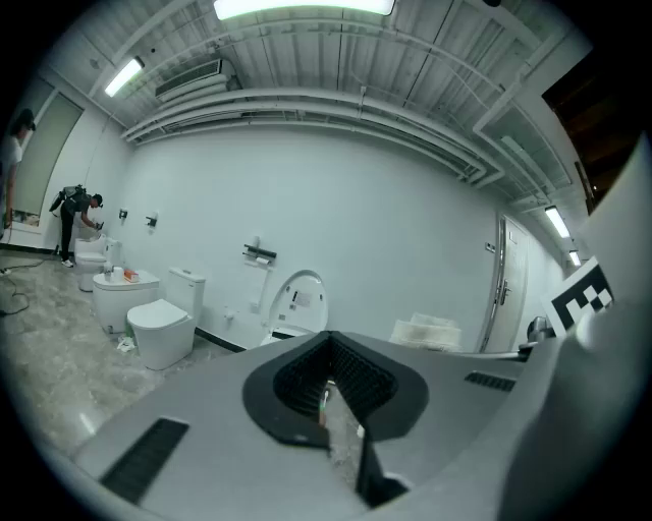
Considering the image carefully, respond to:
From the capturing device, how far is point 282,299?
111.4cm

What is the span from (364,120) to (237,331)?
8.024 feet

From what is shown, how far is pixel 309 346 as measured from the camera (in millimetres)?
87

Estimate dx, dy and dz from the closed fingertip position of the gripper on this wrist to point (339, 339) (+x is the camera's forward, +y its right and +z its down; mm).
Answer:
(-14, 0, 0)

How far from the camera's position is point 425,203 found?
1383 millimetres

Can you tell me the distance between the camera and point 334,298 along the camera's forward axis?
1.306 m

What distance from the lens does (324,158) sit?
140.2 cm

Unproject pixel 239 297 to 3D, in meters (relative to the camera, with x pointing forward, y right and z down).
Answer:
(1.296, -0.811, 0.353)

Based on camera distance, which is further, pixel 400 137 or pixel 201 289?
pixel 400 137

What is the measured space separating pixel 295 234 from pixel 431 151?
1735 millimetres

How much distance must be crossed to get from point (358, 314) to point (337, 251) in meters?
0.588

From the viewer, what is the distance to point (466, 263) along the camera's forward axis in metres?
1.342

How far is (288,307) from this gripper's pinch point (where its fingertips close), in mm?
1086

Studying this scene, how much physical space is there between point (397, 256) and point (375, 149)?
1.192 metres

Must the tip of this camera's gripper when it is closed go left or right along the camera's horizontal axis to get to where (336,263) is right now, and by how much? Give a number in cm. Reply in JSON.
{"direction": "right", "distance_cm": 7.4}

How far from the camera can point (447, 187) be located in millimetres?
1402

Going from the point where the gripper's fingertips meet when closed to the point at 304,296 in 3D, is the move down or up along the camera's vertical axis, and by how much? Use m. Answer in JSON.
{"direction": "down", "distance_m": 0.228}

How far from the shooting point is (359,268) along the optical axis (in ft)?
4.350

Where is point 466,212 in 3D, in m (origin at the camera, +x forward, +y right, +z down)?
(1.384, 1.613, -0.556)

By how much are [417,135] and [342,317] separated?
1.896 meters

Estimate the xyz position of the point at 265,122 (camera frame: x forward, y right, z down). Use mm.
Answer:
(1339, -707, -1576)

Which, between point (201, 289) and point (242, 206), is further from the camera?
point (242, 206)

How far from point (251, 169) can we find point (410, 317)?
86.18 inches

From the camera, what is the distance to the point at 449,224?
137.0cm
